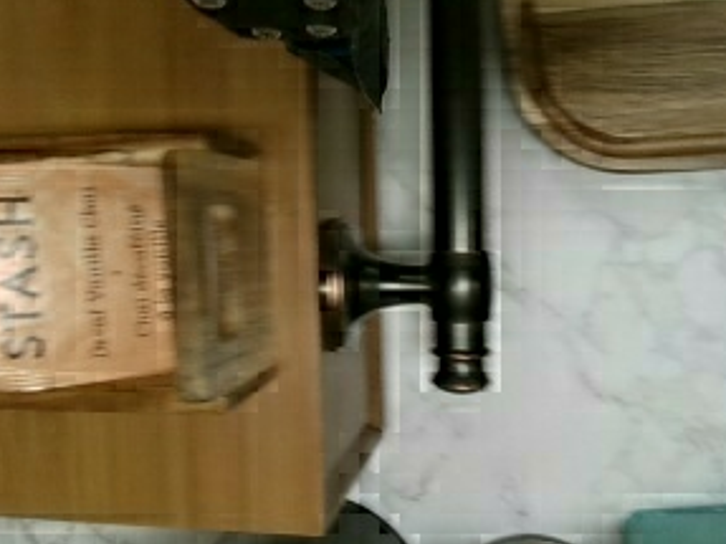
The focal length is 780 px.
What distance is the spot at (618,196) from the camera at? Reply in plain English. It's roughly 14.4 inches from the lens.
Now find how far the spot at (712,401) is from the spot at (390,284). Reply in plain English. Around 7.0 inches.
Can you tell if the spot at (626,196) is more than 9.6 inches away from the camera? Yes
